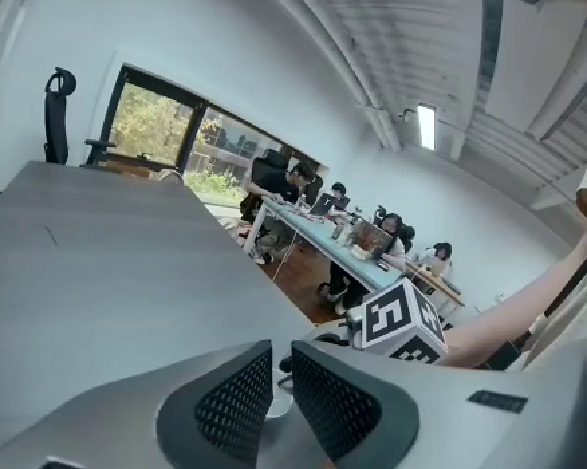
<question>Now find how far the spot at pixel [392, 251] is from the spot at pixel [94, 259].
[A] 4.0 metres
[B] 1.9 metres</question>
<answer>B</answer>
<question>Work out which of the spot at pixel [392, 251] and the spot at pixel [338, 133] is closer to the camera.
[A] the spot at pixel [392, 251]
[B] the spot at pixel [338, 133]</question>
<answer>A</answer>
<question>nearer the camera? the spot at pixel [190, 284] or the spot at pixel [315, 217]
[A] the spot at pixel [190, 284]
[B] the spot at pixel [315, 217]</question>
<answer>A</answer>
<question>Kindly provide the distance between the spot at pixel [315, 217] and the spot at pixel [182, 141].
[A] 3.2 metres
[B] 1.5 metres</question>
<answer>B</answer>
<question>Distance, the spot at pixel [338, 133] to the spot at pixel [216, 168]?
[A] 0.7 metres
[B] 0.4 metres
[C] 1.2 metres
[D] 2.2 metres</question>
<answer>D</answer>
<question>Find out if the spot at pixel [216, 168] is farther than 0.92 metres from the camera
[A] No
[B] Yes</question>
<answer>B</answer>
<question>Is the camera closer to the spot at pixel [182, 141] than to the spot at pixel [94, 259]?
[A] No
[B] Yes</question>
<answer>A</answer>
